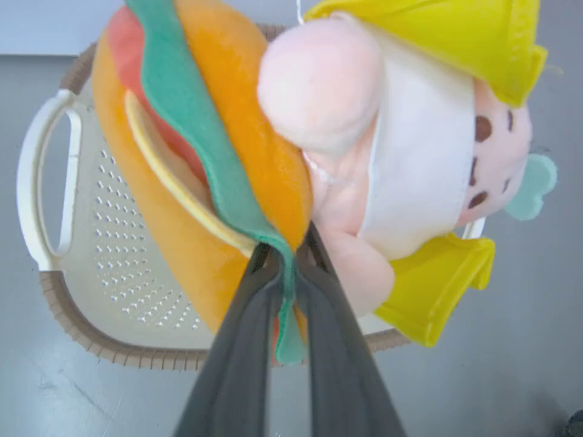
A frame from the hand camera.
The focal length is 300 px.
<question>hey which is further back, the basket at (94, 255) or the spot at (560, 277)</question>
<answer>spot at (560, 277)</answer>
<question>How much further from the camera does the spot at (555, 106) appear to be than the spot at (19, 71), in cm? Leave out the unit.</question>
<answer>14.9</answer>
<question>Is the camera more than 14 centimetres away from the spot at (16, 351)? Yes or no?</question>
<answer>yes</answer>
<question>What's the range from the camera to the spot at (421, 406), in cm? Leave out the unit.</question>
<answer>37.2</answer>
